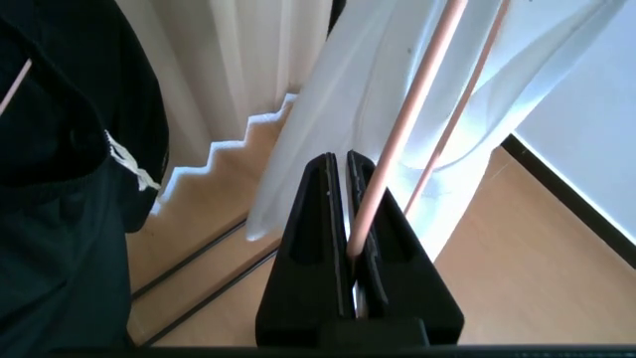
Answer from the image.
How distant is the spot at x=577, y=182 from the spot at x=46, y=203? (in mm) 1633 millimetres.
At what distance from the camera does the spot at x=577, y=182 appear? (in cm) 128.8 centimetres.
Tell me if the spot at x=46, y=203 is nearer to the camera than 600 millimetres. Yes.
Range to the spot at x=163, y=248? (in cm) 117.1 centimetres.
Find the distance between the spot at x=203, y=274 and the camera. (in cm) 115.1 centimetres.
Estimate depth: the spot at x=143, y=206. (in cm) 58.0 centimetres.
